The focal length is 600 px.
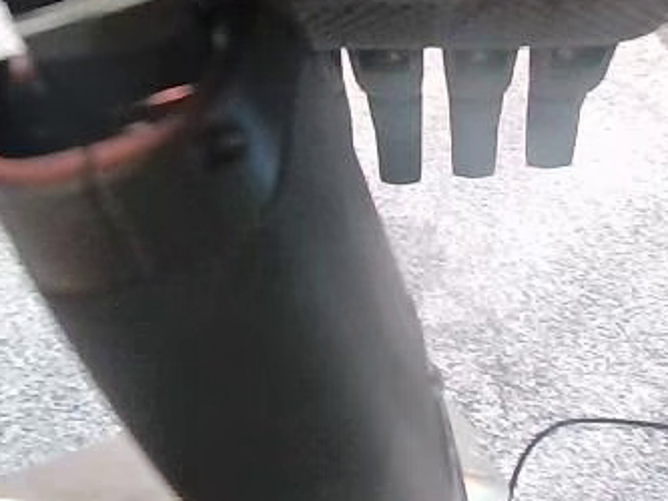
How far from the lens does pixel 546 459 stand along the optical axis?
56.0 cm

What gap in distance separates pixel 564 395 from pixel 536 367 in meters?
0.04

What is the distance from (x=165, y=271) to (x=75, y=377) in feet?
2.03

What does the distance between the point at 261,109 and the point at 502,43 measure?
0.119ft

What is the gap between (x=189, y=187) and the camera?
6.1cm

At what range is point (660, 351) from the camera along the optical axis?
56.3cm

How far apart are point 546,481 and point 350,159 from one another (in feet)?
1.87

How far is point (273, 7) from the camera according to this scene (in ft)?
0.21

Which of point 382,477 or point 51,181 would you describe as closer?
point 51,181

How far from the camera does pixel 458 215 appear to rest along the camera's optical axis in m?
0.59

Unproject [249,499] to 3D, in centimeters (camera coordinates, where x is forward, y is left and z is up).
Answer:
(8.3, 1.0, -3.2)

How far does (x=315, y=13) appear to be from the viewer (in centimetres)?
6.7

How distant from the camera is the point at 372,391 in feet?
0.27

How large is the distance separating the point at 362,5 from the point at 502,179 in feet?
1.83

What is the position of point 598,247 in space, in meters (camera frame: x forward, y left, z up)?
(0.579, -0.267, 0.003)

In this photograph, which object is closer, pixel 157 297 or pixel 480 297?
pixel 157 297

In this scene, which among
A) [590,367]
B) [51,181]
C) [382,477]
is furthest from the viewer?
[590,367]

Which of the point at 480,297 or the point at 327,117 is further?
the point at 480,297

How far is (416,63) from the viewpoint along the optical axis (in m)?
0.10

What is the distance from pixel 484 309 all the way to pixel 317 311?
1.747 ft

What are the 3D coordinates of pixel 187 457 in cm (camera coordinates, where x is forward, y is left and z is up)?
(7.9, 1.7, -2.5)

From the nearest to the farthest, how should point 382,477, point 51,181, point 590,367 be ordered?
point 51,181
point 382,477
point 590,367

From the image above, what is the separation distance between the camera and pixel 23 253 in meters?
0.07
